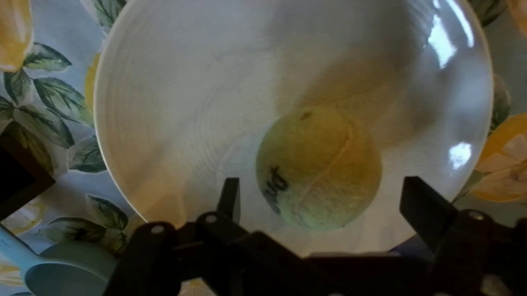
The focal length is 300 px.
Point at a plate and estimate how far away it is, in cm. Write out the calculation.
Location: (132, 107)
Edges: (96, 128), (488, 128)
Span in pixels = 488 - 96 = 392 px
Real span: about 21.1 cm
Depth = focal length * real span / span in pixels = 300 * 21.1 / 392 = 16.1 cm
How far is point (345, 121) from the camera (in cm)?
13.8
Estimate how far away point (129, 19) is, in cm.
13.7
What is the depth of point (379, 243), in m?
0.216
